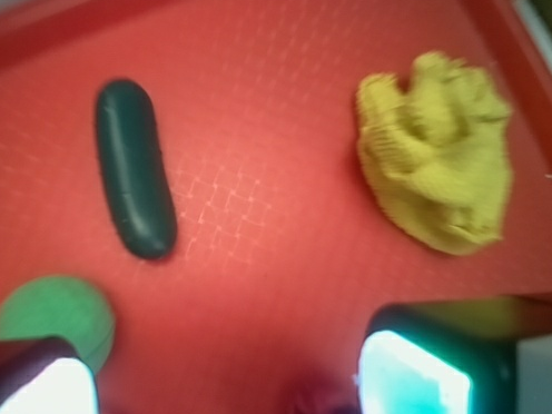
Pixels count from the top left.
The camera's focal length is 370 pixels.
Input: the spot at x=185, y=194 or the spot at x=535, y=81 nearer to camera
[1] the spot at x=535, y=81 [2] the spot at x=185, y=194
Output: 2
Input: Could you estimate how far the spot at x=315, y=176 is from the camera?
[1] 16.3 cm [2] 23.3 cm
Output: 1
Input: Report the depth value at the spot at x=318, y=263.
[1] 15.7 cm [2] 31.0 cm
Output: 1
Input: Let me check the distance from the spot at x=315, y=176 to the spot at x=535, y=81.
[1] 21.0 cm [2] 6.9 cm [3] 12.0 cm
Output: 3
